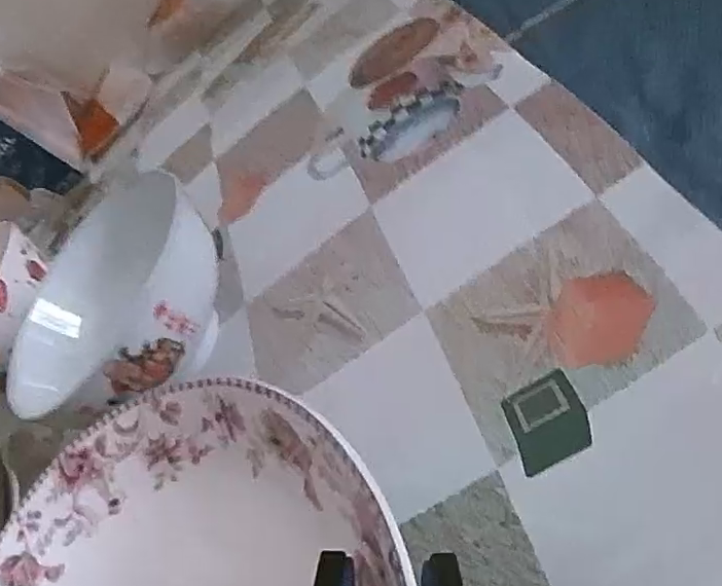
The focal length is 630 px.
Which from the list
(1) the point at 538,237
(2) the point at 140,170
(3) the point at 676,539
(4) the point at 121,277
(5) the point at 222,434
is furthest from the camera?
(2) the point at 140,170

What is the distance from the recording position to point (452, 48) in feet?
0.907

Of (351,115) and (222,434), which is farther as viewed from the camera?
(351,115)

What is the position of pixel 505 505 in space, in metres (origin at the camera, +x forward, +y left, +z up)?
(0.151, -0.037, -0.053)

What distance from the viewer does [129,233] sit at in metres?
0.275

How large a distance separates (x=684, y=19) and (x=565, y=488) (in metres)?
0.186

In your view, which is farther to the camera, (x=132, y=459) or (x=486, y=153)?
(x=486, y=153)

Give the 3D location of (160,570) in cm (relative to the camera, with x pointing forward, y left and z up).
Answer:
(16.6, 6.0, -7.9)

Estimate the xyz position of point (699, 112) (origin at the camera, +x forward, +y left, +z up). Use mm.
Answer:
(180, -109, 63)

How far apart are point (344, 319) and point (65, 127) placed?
409 millimetres

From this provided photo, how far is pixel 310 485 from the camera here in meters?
0.143

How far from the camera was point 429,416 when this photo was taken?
0.179 m

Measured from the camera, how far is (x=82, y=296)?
281 millimetres

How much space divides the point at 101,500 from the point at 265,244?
134 millimetres

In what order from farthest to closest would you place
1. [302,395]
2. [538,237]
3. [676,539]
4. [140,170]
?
[140,170] > [302,395] > [538,237] > [676,539]

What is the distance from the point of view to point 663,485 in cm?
13.0

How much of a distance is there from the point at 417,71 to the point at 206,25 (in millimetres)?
303

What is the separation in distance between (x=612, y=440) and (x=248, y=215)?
0.675 feet

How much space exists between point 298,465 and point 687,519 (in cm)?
9.3

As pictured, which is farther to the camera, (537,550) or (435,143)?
(435,143)

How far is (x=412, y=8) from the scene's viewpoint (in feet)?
1.049

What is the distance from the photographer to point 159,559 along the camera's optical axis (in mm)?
167

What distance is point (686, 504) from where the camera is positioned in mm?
125
